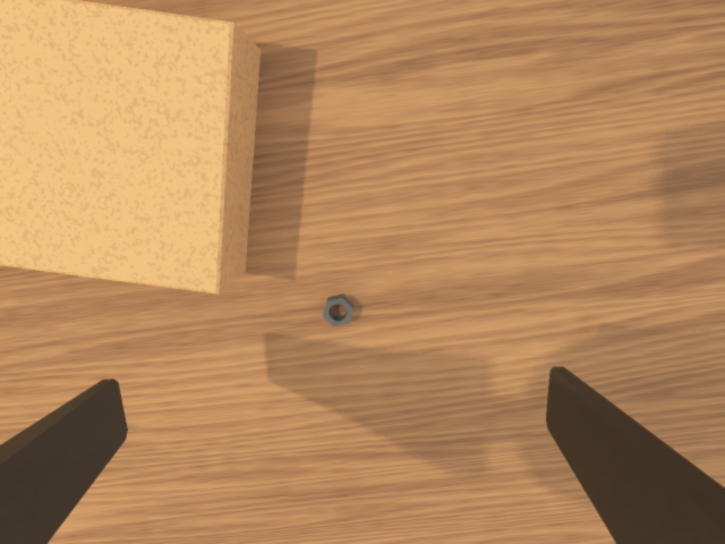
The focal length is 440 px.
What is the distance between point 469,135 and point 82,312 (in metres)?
0.148

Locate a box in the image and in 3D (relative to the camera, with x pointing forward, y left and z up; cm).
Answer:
[126,143], at (11.4, 6.2, 3.4)

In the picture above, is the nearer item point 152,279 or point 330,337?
point 152,279

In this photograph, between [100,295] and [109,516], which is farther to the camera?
[109,516]

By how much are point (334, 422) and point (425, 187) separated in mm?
93

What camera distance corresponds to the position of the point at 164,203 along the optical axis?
0.118 meters

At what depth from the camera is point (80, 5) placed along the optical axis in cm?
10.6

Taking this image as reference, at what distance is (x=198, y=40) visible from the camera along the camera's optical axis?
0.353 feet

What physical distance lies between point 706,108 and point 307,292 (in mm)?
141

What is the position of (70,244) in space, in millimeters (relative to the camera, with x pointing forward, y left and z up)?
(121, 81, 8)

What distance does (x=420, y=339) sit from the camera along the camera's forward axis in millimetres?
157

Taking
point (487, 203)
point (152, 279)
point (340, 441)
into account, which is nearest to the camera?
point (152, 279)

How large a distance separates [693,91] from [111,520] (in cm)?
26.3

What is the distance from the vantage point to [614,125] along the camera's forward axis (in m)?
0.138

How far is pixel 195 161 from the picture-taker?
11.5cm

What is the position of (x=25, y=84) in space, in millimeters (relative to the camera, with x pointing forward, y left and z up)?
(111, 86, 48)

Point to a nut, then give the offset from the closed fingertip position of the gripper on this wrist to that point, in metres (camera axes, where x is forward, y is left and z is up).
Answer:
(333, 317), offset (0.040, 0.003, 0.017)

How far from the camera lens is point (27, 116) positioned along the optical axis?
0.113m

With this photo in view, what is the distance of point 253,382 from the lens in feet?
0.533
